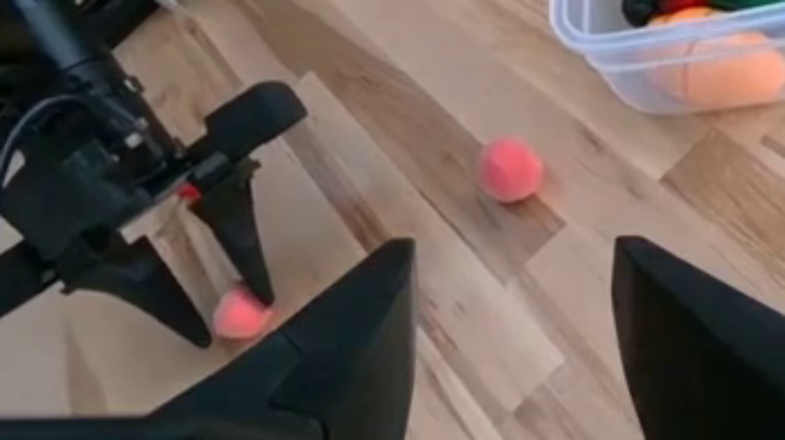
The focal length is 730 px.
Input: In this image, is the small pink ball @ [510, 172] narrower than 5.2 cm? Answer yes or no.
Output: Yes
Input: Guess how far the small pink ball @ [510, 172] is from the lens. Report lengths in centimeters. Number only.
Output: 36.3
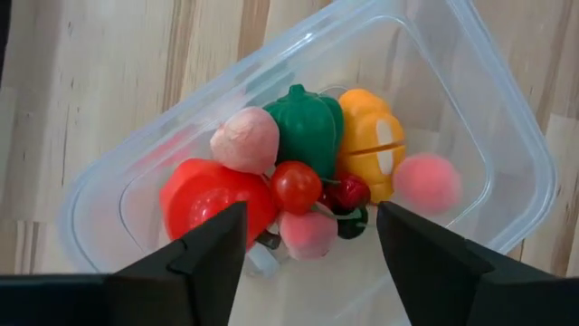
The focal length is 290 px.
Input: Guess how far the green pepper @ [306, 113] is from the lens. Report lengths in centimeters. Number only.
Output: 14.8
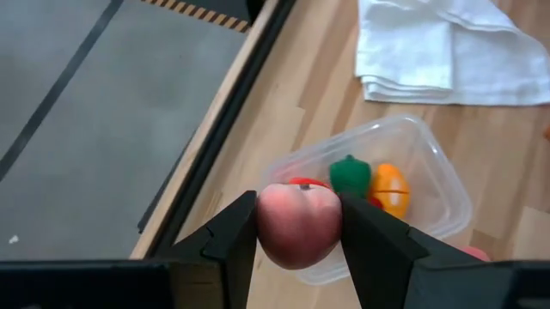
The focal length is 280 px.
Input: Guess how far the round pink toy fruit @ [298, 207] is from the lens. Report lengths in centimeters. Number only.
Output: 9.1
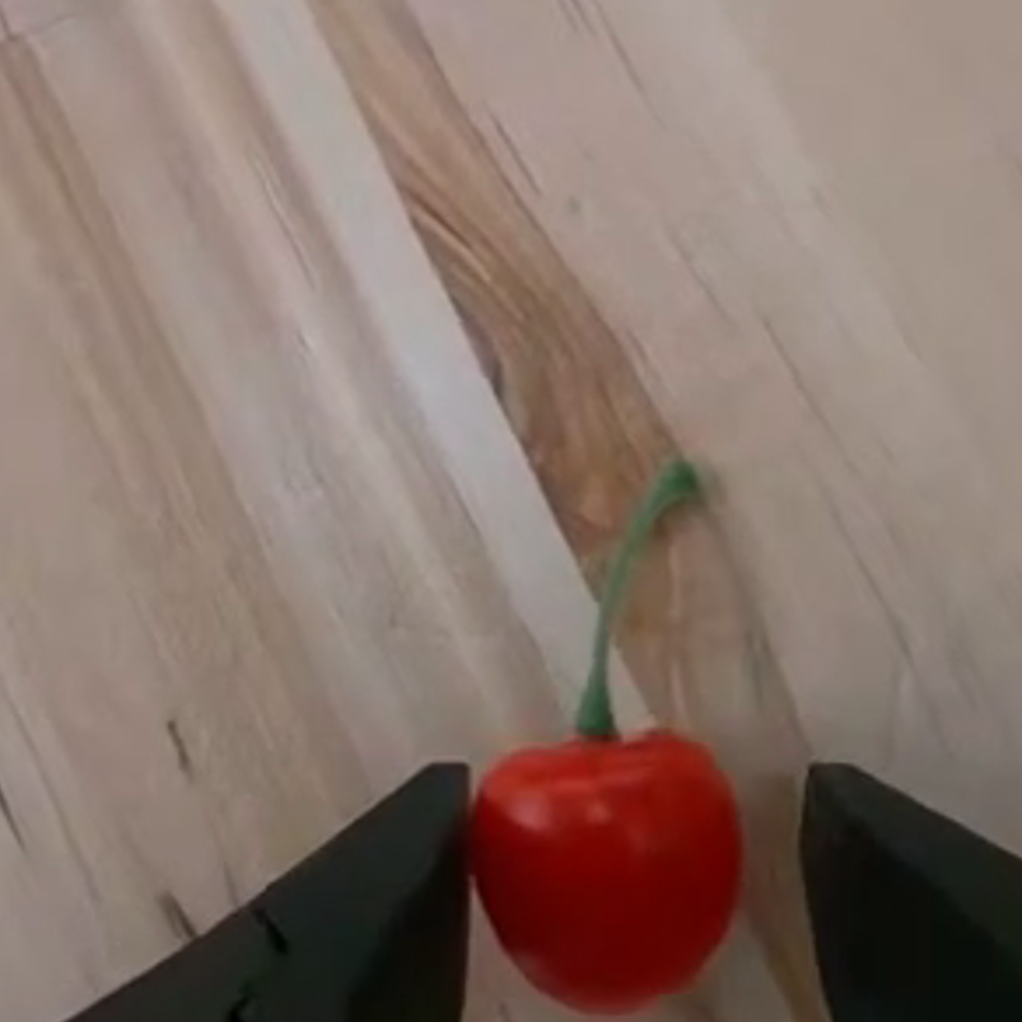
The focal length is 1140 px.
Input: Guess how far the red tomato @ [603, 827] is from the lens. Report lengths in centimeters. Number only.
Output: 9.3
